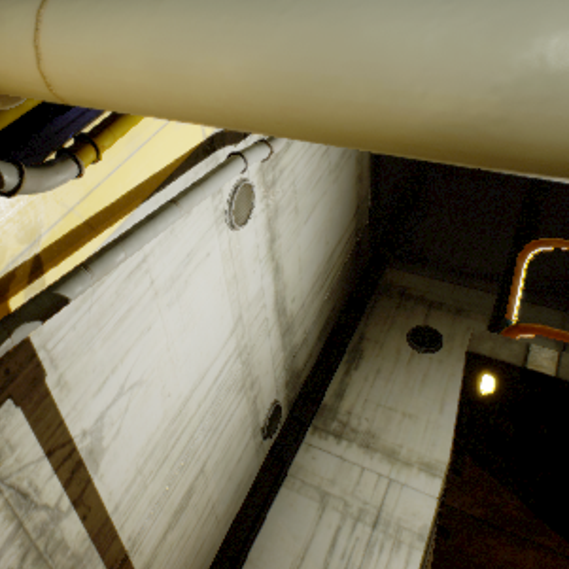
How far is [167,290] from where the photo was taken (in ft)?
26.2

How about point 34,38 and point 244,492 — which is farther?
point 244,492

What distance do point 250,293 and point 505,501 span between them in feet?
19.6

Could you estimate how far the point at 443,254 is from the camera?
18160mm

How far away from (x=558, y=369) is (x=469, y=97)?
3208mm

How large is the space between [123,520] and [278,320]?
495 centimetres

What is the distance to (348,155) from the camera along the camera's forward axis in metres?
13.9

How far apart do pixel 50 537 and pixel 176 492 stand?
120 inches

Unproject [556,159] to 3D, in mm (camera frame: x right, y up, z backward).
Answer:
(621, 304, -1493)

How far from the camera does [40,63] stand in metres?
1.95

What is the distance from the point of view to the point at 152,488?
912 cm

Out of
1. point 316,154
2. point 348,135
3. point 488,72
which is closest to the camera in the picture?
point 488,72

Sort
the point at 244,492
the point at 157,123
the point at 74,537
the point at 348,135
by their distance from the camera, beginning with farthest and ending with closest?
the point at 244,492 → the point at 74,537 → the point at 157,123 → the point at 348,135

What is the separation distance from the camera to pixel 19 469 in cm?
623

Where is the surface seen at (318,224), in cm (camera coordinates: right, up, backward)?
(65, 136, -1309)

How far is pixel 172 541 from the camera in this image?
10.3 m

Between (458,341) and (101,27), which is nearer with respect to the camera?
(101,27)

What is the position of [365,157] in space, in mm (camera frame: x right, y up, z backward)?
(1935, 3230, -15199)

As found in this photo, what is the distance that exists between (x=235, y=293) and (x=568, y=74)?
348 inches

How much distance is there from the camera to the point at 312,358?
1515 cm

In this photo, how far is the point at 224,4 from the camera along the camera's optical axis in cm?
165

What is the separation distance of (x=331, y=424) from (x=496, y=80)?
13.5 meters

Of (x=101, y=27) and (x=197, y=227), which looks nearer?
(x=101, y=27)
